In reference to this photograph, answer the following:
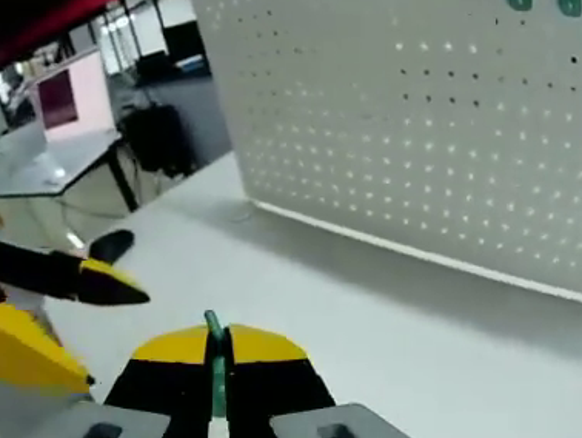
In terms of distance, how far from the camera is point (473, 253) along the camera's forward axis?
35.6cm

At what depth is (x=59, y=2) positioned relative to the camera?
46.2cm

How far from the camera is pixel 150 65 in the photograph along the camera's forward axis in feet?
8.578

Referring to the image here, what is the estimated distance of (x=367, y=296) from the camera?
375 mm

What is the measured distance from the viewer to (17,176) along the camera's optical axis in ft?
2.170

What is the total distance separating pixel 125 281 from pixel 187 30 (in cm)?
303.0

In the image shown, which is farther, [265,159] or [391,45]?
[265,159]

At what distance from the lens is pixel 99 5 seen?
479 millimetres

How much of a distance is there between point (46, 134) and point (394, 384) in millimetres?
1062

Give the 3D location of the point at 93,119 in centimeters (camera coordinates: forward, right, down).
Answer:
(71.1, -51.2, -25.4)

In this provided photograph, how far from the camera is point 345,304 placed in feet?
1.224

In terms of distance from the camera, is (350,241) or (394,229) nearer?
(394,229)

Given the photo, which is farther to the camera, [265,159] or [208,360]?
[265,159]

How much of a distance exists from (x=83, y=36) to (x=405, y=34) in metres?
6.596

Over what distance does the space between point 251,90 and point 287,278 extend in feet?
0.852

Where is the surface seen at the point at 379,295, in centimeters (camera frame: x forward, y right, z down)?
(37.4, 10.7, 9.1)

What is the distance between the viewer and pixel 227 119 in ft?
1.619
